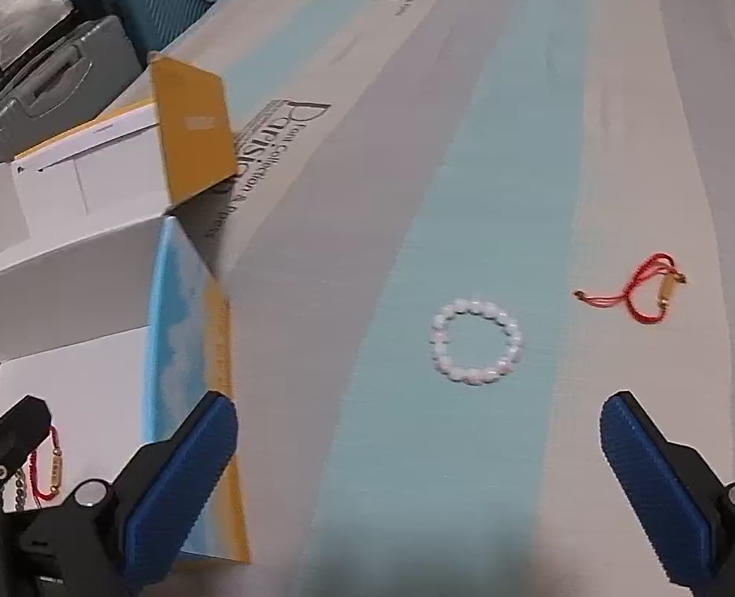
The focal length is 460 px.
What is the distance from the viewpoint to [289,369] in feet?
1.171

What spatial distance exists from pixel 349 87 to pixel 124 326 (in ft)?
1.405

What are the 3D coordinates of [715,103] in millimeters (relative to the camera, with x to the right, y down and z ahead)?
(489, -276, 473)

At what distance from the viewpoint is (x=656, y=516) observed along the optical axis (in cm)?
7.2

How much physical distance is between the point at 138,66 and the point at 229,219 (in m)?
0.718

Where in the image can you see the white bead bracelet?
(475,340)

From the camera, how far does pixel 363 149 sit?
1.648 ft

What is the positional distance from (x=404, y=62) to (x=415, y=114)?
149 mm

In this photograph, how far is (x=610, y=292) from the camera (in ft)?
1.116

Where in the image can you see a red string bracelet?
(639, 283)

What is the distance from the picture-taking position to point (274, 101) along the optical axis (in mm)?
609

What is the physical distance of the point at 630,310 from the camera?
0.327 meters

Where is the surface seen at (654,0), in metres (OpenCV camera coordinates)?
(0.549, -0.589, 0.633)

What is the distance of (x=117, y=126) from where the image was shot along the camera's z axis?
1.593 feet

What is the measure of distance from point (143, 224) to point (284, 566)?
0.263m

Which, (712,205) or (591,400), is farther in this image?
(712,205)

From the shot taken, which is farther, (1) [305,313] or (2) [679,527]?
(1) [305,313]

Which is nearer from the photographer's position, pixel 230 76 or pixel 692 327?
pixel 692 327

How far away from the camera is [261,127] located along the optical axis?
1.876 ft
